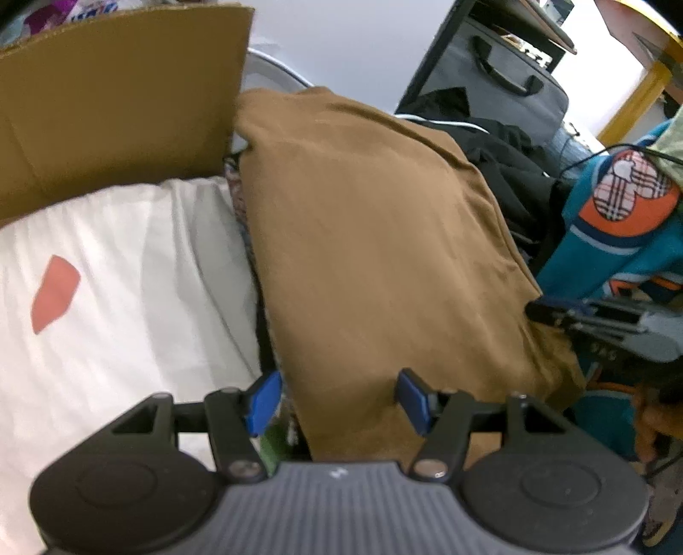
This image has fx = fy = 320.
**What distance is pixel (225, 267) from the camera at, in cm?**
25.1 cm

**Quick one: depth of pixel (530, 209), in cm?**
35.9 cm

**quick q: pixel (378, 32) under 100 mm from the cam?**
No

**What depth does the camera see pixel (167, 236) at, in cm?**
25.5 cm

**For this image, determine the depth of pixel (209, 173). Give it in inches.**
11.6 in

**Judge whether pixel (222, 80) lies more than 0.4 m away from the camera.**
No

